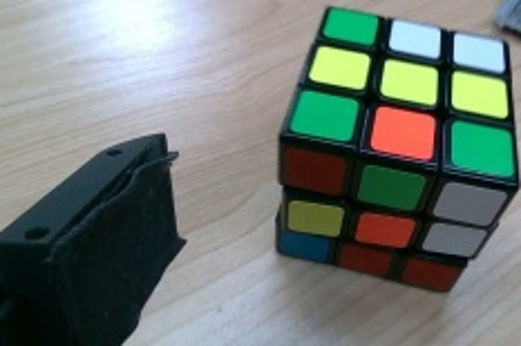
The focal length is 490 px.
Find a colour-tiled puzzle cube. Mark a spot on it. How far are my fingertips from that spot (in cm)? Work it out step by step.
Where the fingertips would meet: at (375, 158), depth: about 11.2 cm
Colour-tiled puzzle cube: at (396, 166), depth: about 9.3 cm
Ahead = object depth - fingertip depth = 9.3 - 11.2 = -1.9 cm
Right of the fingertips: about 0.2 cm
Down from the fingertips: about 0.1 cm
Distance = sqrt(ahead^2 + right^2 + down^2) = sqrt((-1.9)^2 + 0.2^2 + 0.1^2) = 1.9 cm
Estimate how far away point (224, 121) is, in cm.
18.6
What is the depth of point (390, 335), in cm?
13.9
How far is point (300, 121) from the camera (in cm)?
9.6
